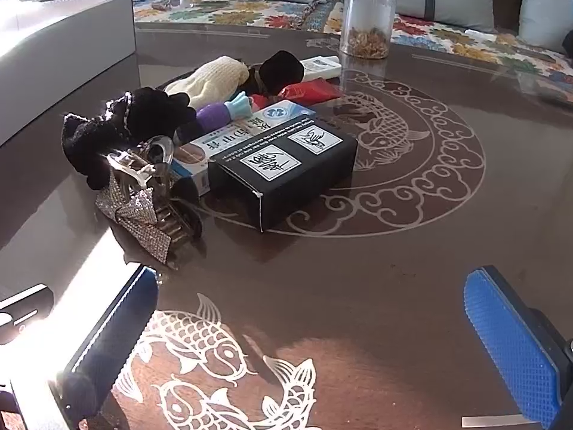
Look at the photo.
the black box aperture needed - 6.4 cm.
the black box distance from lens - 25.3 cm.
